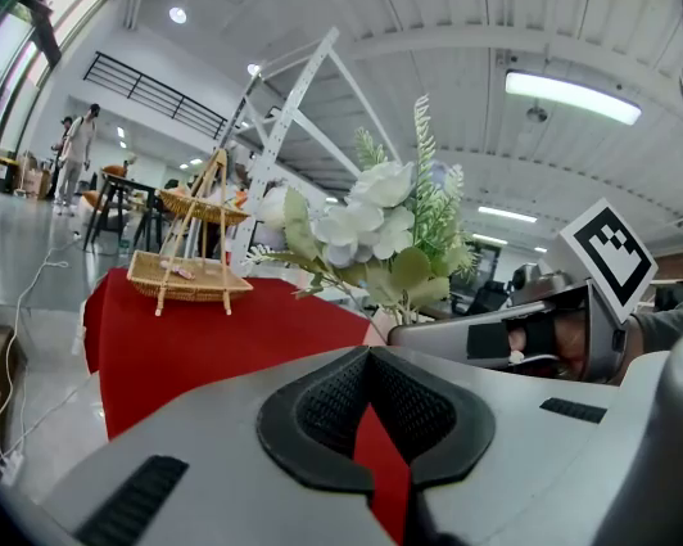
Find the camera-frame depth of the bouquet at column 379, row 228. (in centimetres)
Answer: Maybe 11.6 cm.
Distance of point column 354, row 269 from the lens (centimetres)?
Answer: Around 13.5 cm.
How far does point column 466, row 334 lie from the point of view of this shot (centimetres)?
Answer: Maybe 9.6 cm.
